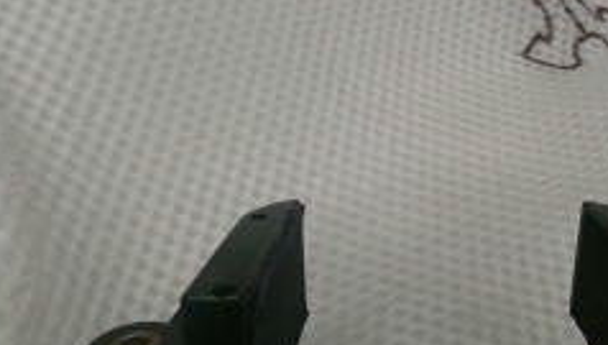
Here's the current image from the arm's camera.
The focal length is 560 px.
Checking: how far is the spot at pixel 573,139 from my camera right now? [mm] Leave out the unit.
160

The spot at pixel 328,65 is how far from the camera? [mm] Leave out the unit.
170

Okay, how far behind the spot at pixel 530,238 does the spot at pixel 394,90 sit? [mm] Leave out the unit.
28

